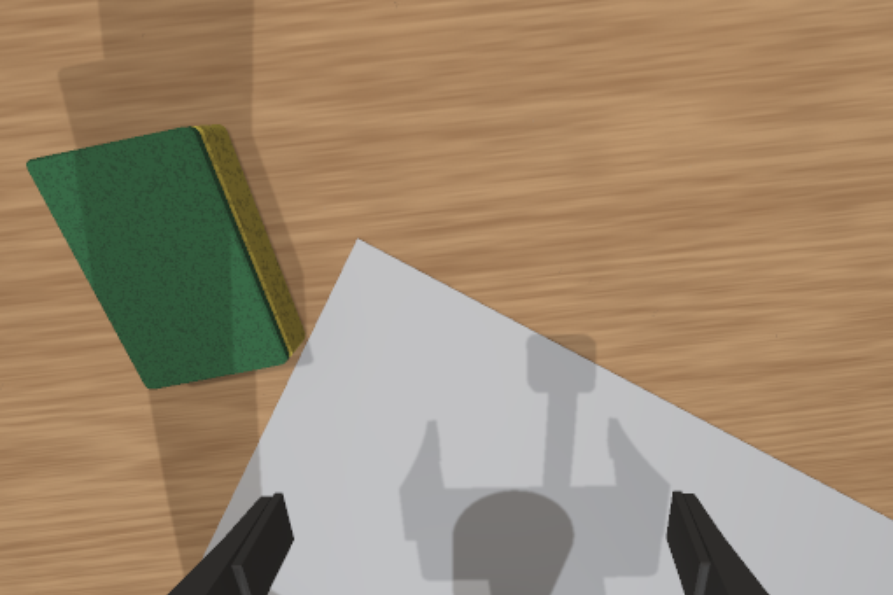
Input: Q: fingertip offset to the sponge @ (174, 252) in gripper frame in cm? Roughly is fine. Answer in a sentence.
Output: In the tool frame, the sponge @ (174, 252) is offset from the fingertips by 14 centimeters to the left, 3 centimeters up and 12 centimeters forward.
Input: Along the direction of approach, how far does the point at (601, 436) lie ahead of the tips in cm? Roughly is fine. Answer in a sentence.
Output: In the gripper's forward direction, the gap from the tips to the point at (601, 436) measures 16 centimeters.
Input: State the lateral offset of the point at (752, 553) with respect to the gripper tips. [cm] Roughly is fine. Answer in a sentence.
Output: To line the gripper up with the point at (752, 553), it needs to move 17 centimeters to the right.
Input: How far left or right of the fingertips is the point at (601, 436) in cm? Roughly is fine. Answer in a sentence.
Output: The left/right gap between the gripper fingers and the point at (601, 436) measures 6 centimeters to the right.
